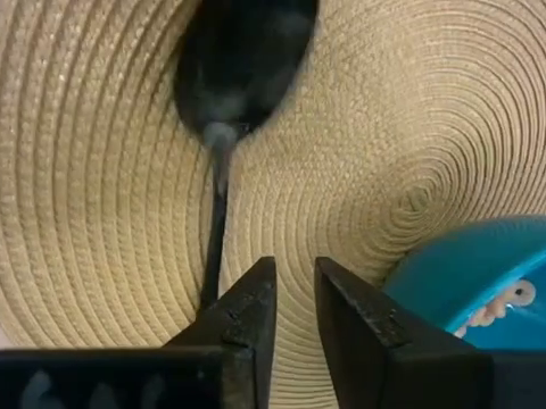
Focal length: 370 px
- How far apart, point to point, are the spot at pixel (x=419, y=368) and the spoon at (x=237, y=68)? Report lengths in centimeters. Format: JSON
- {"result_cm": 10.1}
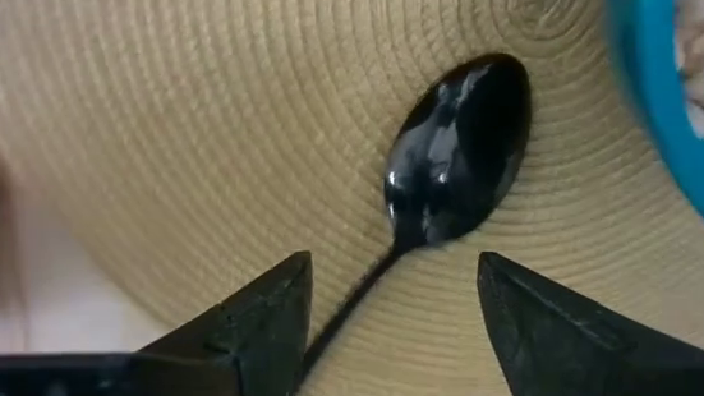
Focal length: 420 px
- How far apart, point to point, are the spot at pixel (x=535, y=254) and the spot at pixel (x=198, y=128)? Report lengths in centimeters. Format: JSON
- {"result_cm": 13.6}
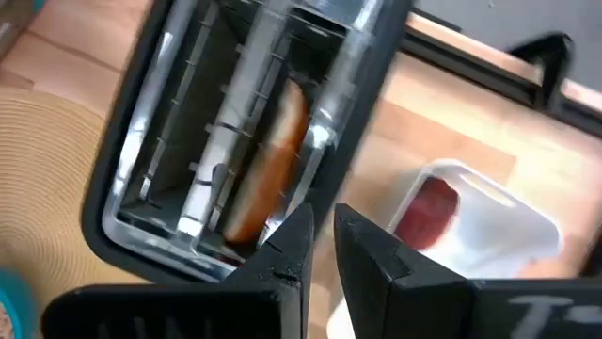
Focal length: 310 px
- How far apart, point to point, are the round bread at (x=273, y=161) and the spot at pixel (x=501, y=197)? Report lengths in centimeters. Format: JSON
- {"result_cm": 29.7}
